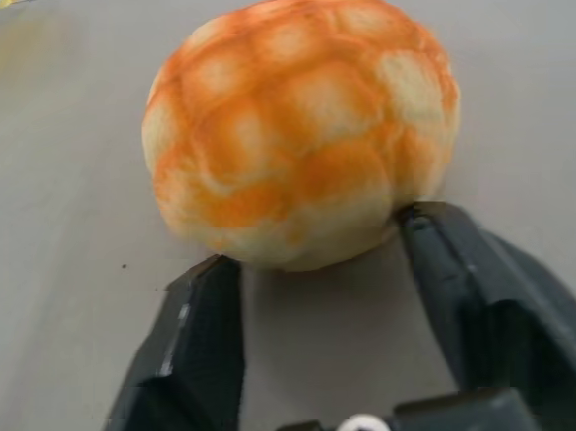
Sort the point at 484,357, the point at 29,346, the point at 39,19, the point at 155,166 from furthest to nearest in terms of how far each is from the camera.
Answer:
the point at 39,19 > the point at 29,346 > the point at 155,166 > the point at 484,357

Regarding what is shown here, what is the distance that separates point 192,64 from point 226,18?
18 mm

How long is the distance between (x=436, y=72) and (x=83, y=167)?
4.94 inches

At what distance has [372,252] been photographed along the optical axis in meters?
0.094

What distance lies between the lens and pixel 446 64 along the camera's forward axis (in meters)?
0.089

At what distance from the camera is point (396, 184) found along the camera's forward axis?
81 mm

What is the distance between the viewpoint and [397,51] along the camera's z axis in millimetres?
78

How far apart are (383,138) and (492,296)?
0.110ft

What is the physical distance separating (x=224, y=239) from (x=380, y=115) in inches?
1.54

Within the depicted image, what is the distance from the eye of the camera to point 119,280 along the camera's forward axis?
0.120m

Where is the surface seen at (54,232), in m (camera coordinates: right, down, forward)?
(-0.081, 0.006, 0.134)

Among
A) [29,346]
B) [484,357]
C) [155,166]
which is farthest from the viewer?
[29,346]

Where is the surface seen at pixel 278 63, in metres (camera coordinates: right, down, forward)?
(-0.002, -0.028, 0.073)

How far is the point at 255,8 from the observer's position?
9.0 cm

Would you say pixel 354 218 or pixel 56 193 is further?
pixel 56 193

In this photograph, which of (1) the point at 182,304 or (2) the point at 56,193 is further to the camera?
(2) the point at 56,193

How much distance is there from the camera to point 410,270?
90 mm

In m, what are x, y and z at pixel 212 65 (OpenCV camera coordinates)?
(-0.015, -0.030, 0.078)

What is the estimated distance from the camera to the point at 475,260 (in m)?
0.065

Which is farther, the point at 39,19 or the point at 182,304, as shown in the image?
the point at 39,19

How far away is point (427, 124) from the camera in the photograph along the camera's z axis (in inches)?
3.20

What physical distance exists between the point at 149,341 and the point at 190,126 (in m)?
0.041

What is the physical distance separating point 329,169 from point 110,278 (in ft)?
0.274
